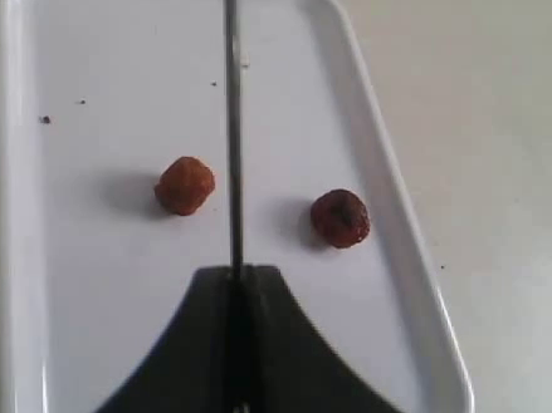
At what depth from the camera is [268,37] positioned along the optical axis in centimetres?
33.9

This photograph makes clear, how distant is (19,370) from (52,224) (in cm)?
5.9

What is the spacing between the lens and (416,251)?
31.4 centimetres

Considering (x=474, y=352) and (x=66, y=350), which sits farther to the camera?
(x=474, y=352)

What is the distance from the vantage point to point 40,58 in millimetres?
277

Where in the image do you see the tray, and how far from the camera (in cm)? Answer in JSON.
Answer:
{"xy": [81, 314], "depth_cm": 24.1}

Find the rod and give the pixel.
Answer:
(233,63)

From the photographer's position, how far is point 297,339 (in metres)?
0.090

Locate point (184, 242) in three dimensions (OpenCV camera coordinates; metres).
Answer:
(-0.040, 0.016, 0.270)

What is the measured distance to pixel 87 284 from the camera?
0.246m

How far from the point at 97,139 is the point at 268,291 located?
19.1cm

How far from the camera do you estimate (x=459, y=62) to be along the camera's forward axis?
0.399m

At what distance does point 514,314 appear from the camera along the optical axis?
1.090 feet

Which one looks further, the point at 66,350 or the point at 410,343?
the point at 410,343

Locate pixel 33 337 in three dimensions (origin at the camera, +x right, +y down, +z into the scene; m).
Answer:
(-0.089, 0.048, 0.228)

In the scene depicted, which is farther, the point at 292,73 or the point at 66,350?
the point at 292,73

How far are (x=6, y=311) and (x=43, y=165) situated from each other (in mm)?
65

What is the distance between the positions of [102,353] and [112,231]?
4.9 cm

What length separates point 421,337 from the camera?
0.300 m
